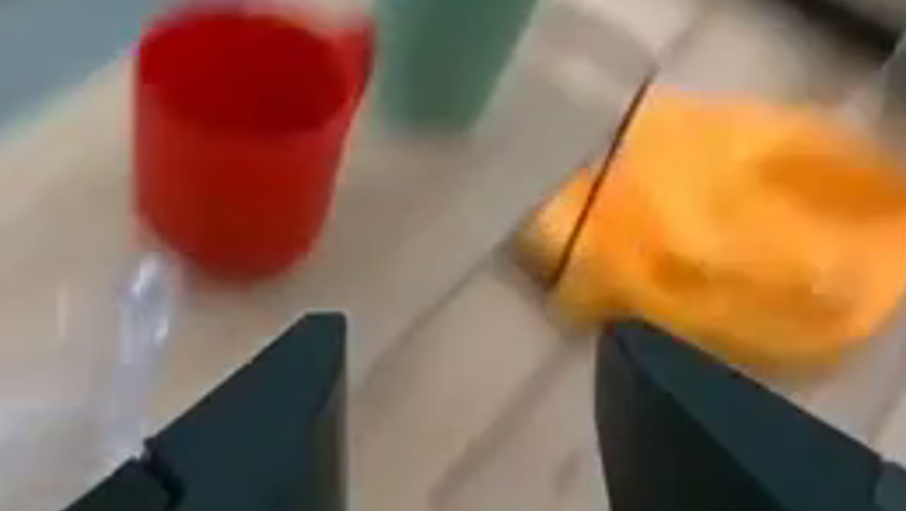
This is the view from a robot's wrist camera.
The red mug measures 3 inches across.
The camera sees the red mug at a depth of 18 inches.
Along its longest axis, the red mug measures 4 inches.
